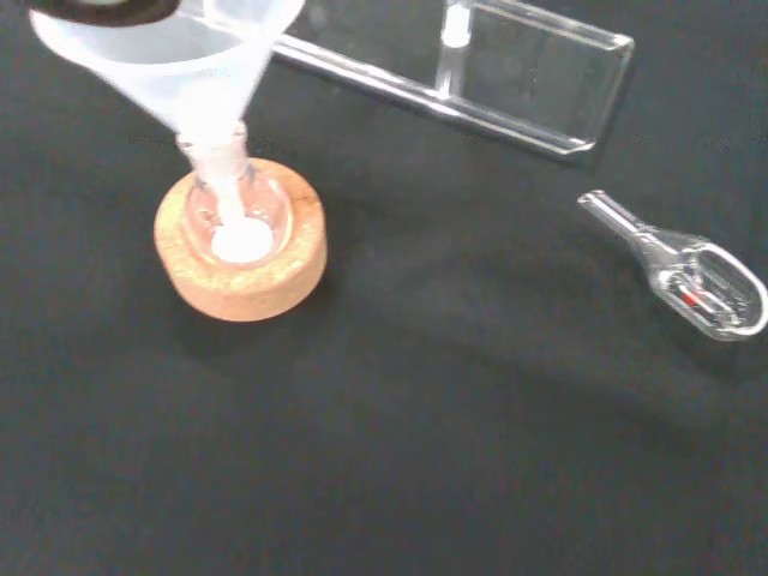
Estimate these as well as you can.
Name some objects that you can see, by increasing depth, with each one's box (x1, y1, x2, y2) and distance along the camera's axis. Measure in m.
round-bottom glass flask: [178, 121, 293, 269]; 0.340 m
glass spoon-shaped vessel: [578, 191, 768, 341]; 0.363 m
clear plastic tray: [275, 0, 634, 155]; 0.442 m

